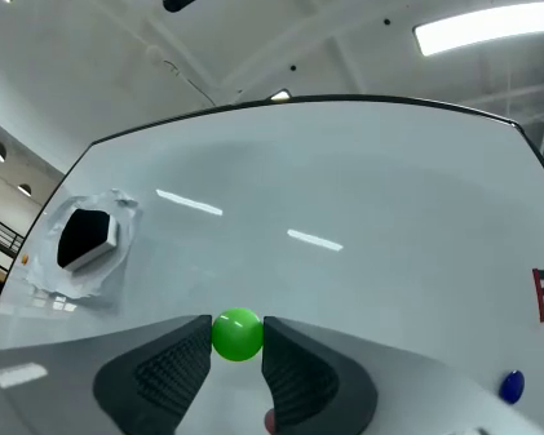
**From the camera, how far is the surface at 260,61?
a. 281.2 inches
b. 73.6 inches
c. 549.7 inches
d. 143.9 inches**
b. 73.6 inches

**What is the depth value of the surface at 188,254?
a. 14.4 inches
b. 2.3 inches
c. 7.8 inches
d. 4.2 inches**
c. 7.8 inches

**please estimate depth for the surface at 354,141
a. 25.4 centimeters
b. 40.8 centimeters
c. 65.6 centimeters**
a. 25.4 centimeters

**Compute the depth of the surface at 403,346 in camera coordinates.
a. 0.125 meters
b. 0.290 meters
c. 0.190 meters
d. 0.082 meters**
a. 0.125 meters

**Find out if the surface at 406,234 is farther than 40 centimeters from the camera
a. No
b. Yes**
a. No

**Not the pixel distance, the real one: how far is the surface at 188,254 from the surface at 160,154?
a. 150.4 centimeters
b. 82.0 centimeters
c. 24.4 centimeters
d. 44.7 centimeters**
c. 24.4 centimeters

